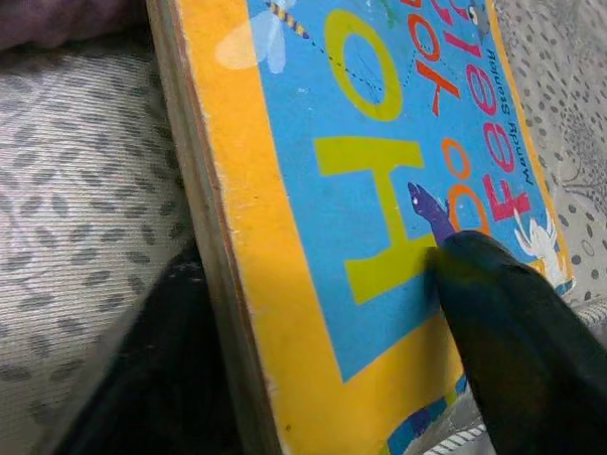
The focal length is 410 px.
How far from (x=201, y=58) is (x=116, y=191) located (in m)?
0.039

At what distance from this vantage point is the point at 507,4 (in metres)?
0.204

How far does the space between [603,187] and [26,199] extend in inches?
9.76

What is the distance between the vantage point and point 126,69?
0.331 feet

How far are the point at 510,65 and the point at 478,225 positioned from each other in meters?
0.102

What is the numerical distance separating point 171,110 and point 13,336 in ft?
0.165

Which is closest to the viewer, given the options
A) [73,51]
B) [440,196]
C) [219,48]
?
[219,48]

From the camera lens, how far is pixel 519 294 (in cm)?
6.9

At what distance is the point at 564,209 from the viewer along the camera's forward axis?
0.583 feet

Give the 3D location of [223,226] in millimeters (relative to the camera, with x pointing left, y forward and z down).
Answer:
(13, 66, 0)

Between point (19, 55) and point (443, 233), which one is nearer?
point (19, 55)

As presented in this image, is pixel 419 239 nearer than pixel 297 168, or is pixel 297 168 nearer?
pixel 297 168

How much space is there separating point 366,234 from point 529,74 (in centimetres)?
16.2

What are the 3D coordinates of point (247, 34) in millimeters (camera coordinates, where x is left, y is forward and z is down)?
(11, 79, -37)

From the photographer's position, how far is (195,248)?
0.082m

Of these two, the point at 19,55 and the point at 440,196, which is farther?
the point at 440,196

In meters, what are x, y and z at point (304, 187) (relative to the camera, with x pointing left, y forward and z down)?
(0.000, 0.080, -0.008)

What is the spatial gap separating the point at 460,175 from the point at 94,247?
4.07 inches

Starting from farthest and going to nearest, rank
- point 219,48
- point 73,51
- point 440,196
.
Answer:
1. point 440,196
2. point 73,51
3. point 219,48

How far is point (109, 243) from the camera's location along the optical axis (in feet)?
0.290

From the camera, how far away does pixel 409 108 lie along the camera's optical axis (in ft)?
0.380

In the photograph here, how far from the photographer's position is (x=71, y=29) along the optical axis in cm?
8.8

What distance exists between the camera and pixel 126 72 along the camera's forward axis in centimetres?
10.1
